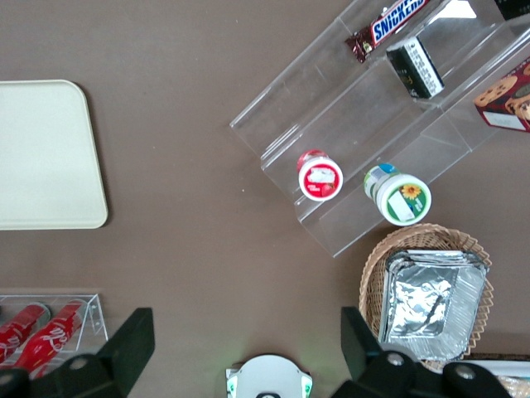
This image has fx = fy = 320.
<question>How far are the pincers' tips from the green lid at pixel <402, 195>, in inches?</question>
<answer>9.7</answer>
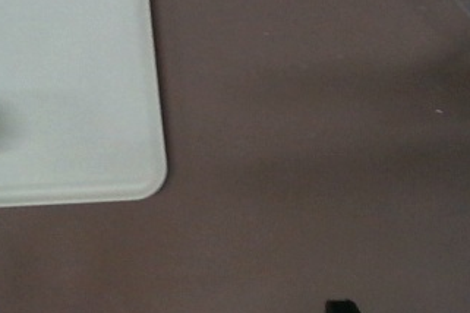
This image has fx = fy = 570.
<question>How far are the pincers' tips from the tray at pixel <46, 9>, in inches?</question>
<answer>15.8</answer>
